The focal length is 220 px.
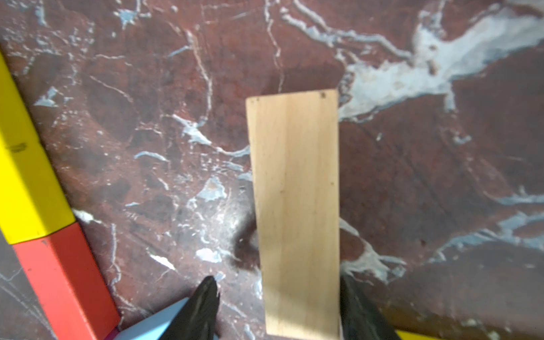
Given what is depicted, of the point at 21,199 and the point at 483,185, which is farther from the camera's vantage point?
the point at 21,199

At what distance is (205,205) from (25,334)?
0.601ft

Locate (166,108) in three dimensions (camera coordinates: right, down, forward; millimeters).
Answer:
(-46, -25, 97)

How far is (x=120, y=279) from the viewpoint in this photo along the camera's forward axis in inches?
5.14

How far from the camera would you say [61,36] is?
9.9 centimetres

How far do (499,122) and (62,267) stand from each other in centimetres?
19.3

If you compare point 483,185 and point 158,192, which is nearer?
point 483,185

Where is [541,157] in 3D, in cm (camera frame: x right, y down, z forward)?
(8.7, -0.4, 7.0)

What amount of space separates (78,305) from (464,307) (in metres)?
0.18

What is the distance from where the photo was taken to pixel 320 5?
0.07 metres

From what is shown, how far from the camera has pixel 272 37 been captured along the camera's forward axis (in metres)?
0.08

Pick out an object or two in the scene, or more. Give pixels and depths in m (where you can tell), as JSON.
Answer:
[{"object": "red block", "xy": [64, 284], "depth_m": 0.118}, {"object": "plain-wood bar", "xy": [295, 205], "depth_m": 0.078}, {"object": "yellow bar", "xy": [6, 141]}, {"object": "light-blue block", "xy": [141, 336], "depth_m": 0.116}]

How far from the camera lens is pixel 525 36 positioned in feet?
0.21

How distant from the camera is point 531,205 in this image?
0.07 m

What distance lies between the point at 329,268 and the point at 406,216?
35mm

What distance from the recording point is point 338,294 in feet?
0.28

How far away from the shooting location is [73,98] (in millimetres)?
106
